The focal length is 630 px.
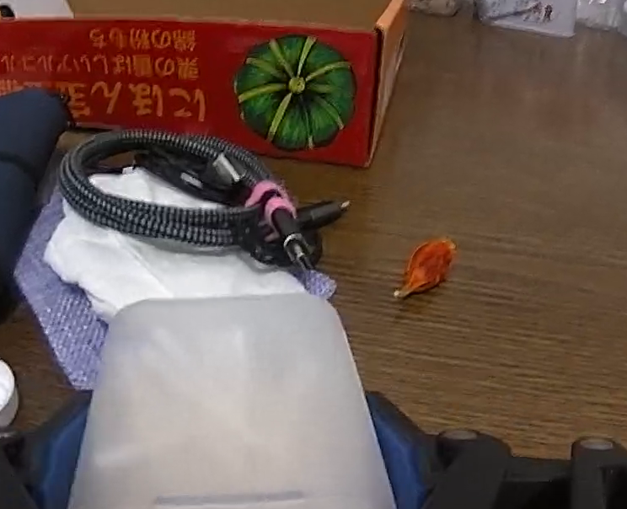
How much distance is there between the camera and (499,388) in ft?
0.625

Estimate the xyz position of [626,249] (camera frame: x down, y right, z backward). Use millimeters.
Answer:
(-2, 144, -262)

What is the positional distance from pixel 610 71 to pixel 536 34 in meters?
0.111

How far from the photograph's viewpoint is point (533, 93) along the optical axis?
1.401 feet

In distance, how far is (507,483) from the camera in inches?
3.36

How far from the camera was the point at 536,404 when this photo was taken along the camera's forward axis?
0.186 meters

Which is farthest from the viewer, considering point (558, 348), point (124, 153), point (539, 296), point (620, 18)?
point (620, 18)

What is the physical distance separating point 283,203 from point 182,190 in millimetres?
43

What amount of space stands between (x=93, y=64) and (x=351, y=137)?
138 mm

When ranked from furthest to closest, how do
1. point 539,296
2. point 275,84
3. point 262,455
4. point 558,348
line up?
point 275,84
point 539,296
point 558,348
point 262,455

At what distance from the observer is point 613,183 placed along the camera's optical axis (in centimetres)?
31.7

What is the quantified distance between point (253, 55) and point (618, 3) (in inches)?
22.86

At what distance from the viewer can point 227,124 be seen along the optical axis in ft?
1.007

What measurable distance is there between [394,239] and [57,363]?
0.142m

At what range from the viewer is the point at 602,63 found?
524 mm

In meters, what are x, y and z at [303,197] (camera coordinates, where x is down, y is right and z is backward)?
(-0.026, -0.004, -0.282)

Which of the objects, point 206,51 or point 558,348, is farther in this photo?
point 206,51

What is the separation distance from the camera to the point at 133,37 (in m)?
0.287

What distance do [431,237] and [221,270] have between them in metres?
0.100

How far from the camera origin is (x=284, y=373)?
0.394ft

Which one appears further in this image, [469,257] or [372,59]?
[372,59]

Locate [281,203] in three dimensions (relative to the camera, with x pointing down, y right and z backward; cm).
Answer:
(-1.8, -1.1, -22.4)

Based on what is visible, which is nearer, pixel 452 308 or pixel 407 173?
pixel 452 308
